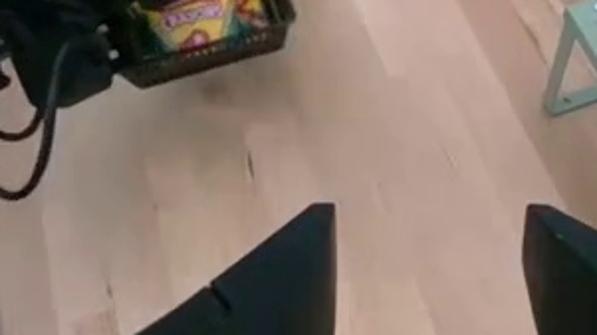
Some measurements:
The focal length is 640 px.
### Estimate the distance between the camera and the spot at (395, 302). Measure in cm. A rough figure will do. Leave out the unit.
51

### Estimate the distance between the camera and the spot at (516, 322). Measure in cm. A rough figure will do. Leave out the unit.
49

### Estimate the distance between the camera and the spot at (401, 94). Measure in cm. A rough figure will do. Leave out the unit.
59

